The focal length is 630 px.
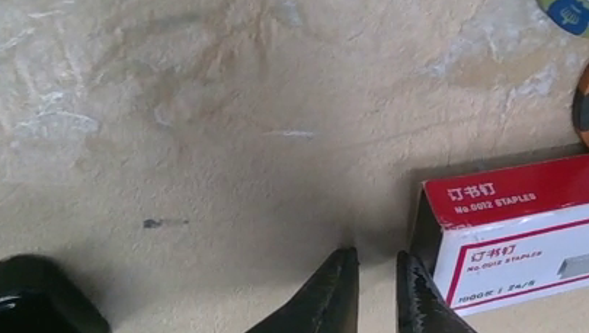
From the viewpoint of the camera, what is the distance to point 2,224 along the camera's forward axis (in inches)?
4.91

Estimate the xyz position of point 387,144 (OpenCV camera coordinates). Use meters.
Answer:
(0.020, -0.005, 0.129)

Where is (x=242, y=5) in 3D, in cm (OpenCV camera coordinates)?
(-0.8, -2.6, 10.5)

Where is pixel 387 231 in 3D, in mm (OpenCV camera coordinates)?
(22, 15, 147)

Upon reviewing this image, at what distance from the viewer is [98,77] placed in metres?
0.11

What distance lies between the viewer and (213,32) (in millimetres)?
107

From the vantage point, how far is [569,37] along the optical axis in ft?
0.39

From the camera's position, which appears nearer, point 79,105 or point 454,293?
point 79,105

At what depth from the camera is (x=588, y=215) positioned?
0.13 m

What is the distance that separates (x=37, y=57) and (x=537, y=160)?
0.10 m

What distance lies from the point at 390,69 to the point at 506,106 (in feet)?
0.10

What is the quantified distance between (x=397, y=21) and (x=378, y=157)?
0.103ft

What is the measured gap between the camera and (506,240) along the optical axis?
129mm

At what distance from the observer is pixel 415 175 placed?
0.448ft

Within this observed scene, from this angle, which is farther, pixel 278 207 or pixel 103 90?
pixel 278 207

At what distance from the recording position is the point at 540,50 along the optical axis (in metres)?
0.12

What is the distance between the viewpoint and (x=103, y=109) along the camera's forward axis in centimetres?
11.3

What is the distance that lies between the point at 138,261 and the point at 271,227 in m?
0.03

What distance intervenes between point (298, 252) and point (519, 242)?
0.05 meters

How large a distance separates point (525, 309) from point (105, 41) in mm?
140

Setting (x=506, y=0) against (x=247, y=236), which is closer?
(x=506, y=0)
